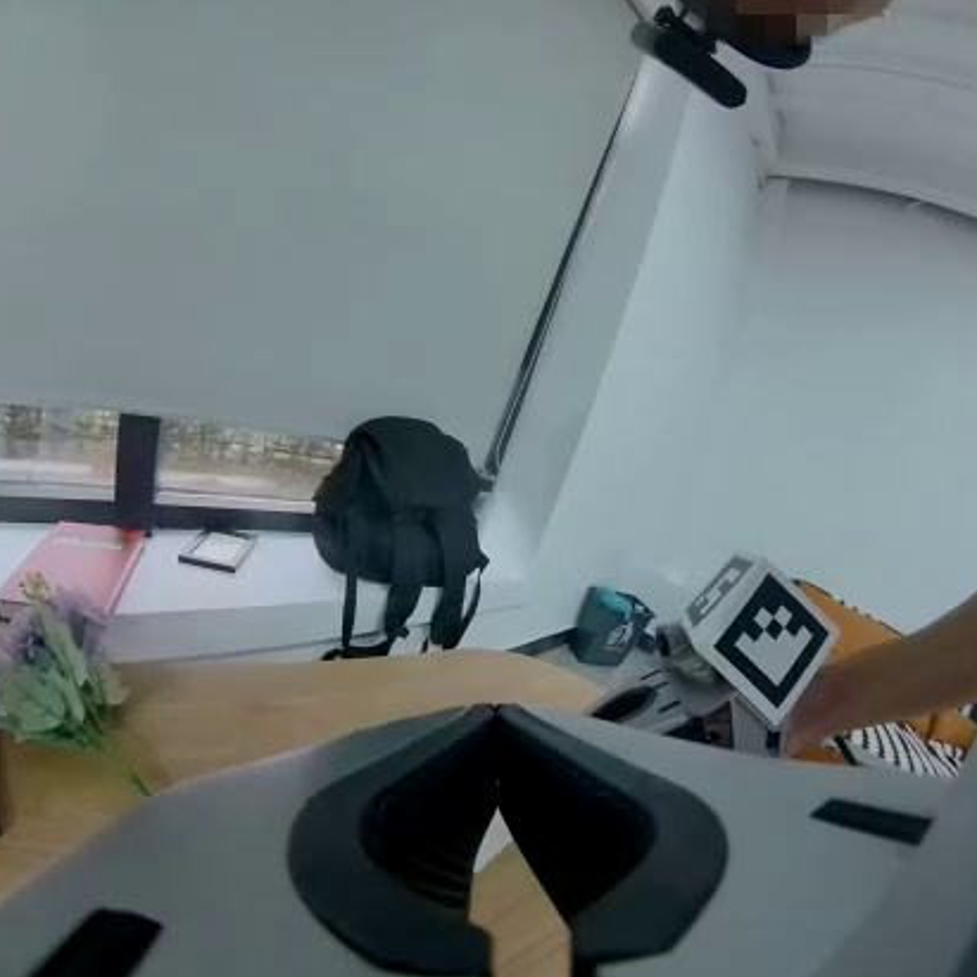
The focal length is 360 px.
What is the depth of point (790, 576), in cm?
130.8
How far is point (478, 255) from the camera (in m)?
0.728
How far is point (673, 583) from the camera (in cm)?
165.4
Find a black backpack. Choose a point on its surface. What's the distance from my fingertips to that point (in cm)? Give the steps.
Where the fingertips would meet: at (515, 703), depth ≈ 11.0 cm
Black backpack: at (402, 486), depth ≈ 69.7 cm
Forward = object depth − fingertip depth = 69.7 − 11.0 = 58.7 cm
Right of the fingertips ≈ -18.2 cm
Down from the fingertips ≈ -15.9 cm
Total distance = √(forward² + right² + down²) = √(58.7² + (-18.2)² + (-15.9)²) = 63.5 cm
